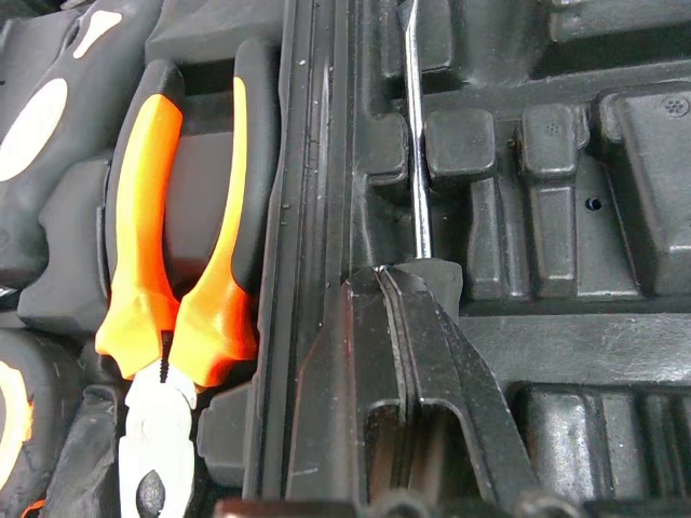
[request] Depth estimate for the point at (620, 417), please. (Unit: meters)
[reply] 0.093
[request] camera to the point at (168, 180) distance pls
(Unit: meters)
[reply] 0.130
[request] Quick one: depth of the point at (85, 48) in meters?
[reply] 0.143
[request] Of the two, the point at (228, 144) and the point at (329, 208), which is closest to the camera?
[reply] point at (329, 208)
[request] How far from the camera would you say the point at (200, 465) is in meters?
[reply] 0.100
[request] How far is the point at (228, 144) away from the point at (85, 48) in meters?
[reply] 0.066
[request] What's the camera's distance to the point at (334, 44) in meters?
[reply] 0.119
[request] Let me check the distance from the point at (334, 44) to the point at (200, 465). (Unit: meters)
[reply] 0.115
